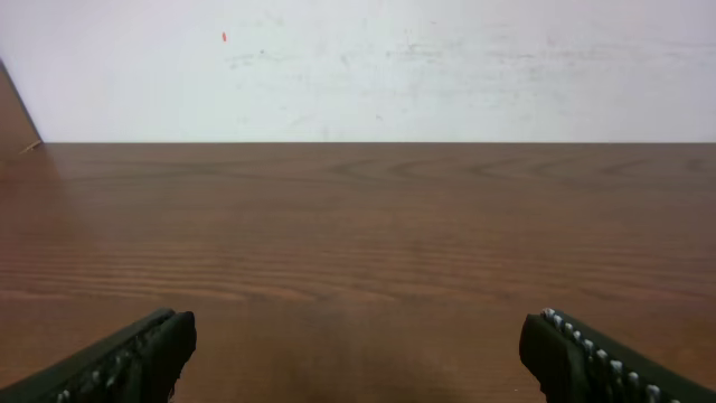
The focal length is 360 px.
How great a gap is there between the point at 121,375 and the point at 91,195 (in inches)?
20.26

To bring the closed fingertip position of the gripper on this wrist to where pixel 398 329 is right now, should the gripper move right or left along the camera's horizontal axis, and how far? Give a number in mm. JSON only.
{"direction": "right", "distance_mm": 32}

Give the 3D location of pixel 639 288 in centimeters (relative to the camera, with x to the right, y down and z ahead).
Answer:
(25.6, 7.9, 33.0)

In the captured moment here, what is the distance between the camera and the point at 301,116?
58.6 cm

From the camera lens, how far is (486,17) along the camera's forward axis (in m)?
0.509

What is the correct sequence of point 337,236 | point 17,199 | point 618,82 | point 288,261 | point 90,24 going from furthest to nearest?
point 618,82, point 90,24, point 17,199, point 337,236, point 288,261

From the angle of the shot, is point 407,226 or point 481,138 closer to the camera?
point 407,226

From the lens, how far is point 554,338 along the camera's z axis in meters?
0.085

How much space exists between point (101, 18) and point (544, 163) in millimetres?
680

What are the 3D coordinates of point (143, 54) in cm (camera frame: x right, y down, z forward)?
(-32.5, -22.1, 53.9)

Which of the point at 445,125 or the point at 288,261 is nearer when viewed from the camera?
the point at 288,261

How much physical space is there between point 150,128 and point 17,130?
206mm

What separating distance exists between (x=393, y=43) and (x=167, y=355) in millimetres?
525

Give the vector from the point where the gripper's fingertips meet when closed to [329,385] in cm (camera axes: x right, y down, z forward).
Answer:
(-2.1, 9.5, 15.9)

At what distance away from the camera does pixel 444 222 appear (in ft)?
1.374

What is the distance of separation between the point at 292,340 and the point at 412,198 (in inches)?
9.52

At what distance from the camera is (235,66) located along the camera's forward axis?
0.546 m

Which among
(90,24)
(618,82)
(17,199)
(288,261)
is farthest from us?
(618,82)

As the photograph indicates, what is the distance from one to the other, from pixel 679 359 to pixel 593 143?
0.427 metres

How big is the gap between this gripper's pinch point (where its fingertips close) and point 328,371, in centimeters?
19.1

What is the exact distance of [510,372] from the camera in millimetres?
262

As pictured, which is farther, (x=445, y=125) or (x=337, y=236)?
(x=445, y=125)

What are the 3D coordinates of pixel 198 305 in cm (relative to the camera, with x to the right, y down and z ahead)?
(-14.2, 9.0, 31.7)

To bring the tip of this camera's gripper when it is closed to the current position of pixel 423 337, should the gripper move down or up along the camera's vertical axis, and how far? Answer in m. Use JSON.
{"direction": "down", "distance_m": 0.073}

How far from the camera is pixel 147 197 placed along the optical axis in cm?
47.0

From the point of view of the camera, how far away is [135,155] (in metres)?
0.581

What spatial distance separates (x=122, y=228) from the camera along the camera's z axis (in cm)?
41.3
